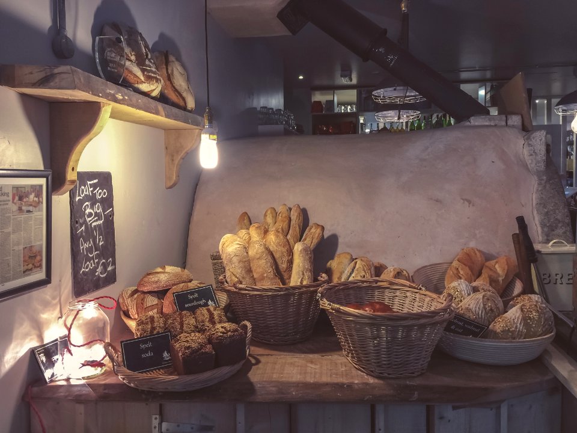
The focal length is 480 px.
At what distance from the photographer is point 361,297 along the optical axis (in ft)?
5.63

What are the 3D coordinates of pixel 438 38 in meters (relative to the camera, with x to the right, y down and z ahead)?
(1.60, -1.90, 5.10)

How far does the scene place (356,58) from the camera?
226 inches

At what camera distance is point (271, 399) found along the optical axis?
54.1 inches

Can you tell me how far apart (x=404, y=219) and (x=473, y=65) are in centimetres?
492

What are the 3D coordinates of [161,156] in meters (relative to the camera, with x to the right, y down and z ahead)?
(-0.59, -0.28, 2.24)

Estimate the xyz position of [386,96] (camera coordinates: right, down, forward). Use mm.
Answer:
(842, -1027, 4094)

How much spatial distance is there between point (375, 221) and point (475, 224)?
19.1 inches

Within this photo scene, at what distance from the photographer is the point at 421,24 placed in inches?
182

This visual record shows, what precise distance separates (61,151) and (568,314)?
2001 mm

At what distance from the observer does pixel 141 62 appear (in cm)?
169

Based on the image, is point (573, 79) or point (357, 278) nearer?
point (357, 278)

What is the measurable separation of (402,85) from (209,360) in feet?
9.98

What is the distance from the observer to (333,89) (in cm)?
765

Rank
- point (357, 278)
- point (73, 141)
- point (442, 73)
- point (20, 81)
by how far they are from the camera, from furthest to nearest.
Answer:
point (442, 73) → point (357, 278) → point (73, 141) → point (20, 81)

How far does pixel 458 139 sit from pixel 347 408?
5.54ft

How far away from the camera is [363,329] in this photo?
138 centimetres

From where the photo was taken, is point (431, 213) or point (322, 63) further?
point (322, 63)

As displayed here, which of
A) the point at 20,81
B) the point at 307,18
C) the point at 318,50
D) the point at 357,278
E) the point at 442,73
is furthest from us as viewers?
the point at 442,73

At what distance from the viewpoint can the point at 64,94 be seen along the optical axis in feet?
4.09

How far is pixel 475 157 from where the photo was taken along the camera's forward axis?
98.3 inches

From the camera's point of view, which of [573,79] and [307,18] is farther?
[573,79]

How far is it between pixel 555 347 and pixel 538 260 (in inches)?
19.6
